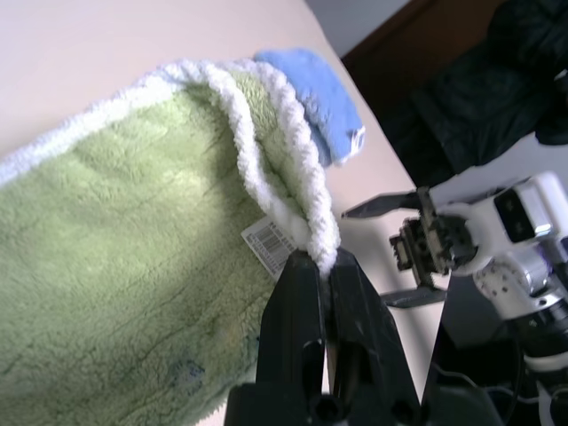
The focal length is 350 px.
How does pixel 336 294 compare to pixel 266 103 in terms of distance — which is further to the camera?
pixel 266 103

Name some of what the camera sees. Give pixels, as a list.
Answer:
- small white sewn-in label (267, 243)

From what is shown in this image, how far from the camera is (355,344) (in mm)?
73

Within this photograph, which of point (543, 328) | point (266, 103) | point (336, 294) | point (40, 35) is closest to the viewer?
point (336, 294)

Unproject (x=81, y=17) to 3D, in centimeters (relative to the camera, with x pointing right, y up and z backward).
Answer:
(-16.2, 15.9, -27.4)

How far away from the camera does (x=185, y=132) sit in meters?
0.13

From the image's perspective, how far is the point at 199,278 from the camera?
13.1 cm

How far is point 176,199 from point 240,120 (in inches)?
1.52

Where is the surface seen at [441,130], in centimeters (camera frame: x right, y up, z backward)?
(44.7, 25.3, -100.3)

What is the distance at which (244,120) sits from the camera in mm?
117

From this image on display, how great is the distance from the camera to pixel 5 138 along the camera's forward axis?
7.70 inches

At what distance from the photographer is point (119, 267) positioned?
12.4cm

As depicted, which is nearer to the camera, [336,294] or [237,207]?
[336,294]

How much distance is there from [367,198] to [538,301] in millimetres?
261

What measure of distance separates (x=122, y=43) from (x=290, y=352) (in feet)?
1.04

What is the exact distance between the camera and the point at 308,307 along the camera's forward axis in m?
0.08

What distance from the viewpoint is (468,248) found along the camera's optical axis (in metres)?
0.30

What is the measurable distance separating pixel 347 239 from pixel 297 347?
14.79 inches
